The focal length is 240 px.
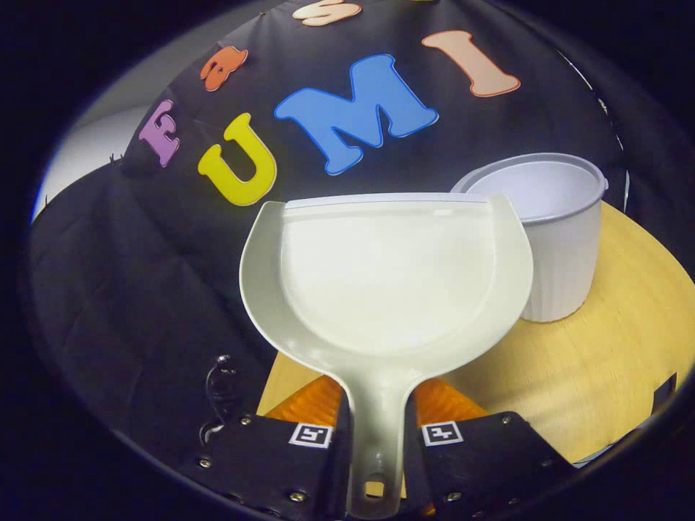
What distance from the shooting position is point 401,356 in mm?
134

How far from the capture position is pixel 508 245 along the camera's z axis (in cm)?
13.2

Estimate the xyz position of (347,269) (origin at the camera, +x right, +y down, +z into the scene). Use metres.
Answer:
(0.000, 0.007, 0.169)

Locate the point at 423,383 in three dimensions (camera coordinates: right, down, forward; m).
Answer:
(0.039, 0.076, 0.104)

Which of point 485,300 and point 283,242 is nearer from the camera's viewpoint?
point 485,300

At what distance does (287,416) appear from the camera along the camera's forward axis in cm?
8.1

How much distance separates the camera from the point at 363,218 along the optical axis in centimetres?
17.7

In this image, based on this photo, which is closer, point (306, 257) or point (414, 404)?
point (414, 404)

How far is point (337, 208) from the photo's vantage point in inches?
7.22

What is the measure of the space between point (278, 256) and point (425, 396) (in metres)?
0.154

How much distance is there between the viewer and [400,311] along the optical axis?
0.494ft

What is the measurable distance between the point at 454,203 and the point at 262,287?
0.161 meters

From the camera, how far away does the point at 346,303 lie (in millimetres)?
161

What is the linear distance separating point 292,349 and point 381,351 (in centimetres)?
5.8

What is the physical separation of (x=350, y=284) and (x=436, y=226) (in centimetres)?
8.0

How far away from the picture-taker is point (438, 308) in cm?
14.5

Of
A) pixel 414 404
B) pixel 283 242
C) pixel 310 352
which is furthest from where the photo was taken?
pixel 283 242

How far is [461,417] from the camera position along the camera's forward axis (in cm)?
7.1

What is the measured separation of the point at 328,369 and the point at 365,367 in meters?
0.022

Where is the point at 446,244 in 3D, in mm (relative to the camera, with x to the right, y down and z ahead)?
(71, -14, 157)

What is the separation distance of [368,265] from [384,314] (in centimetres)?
4.1

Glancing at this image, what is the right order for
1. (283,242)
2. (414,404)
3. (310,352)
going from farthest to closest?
1. (283,242)
2. (310,352)
3. (414,404)

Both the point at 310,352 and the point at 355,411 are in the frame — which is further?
the point at 310,352
